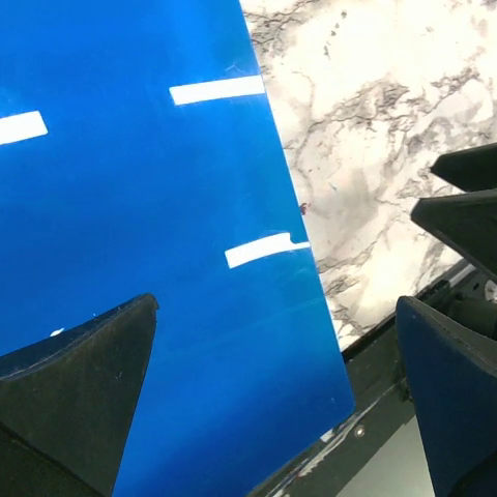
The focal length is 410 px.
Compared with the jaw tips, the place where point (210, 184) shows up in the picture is higher.
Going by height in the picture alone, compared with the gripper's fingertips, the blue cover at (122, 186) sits higher.
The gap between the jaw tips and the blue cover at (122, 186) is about 13 cm.
